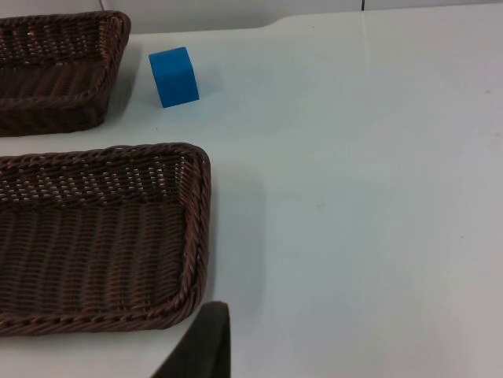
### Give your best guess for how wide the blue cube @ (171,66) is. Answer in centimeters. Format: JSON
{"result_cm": 4.9}

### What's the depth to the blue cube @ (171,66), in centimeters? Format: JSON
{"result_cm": 59.0}

